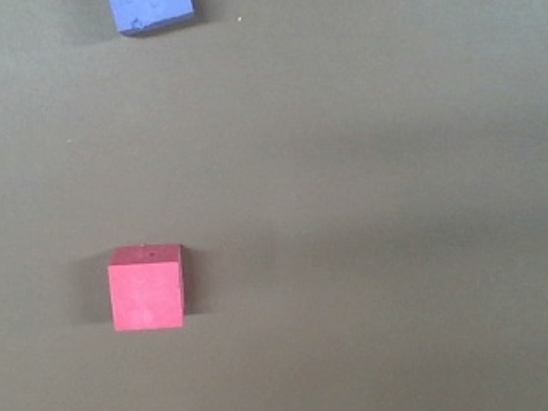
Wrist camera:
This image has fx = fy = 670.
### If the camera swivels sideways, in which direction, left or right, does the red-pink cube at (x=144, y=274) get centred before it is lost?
Left.

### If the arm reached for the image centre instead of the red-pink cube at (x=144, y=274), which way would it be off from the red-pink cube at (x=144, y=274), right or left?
Right.

